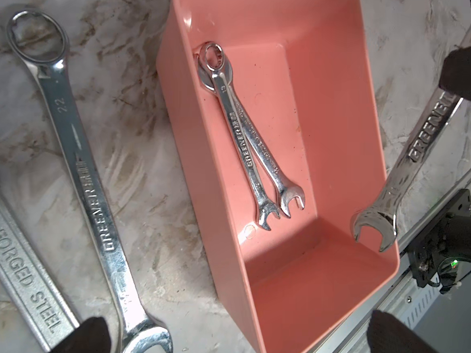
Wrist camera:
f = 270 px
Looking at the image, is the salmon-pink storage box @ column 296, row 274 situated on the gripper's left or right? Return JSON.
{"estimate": "right"}
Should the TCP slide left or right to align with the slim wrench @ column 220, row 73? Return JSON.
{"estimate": "left"}
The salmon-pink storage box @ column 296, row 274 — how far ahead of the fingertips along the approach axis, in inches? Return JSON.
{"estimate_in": 5.3}
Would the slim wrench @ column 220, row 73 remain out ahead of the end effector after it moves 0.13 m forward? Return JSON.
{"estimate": true}
